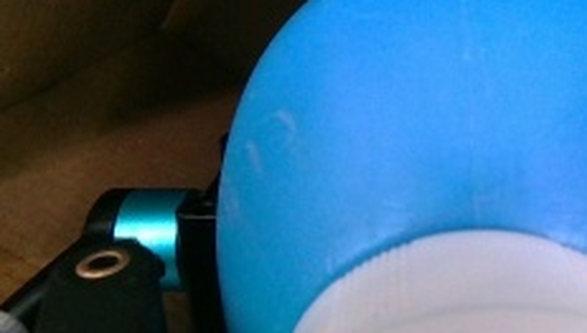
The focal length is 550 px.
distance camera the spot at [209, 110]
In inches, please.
~7 in
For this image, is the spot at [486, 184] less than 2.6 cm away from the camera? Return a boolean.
False
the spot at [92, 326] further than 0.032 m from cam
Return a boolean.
True
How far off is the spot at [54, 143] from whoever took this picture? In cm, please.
~13 cm
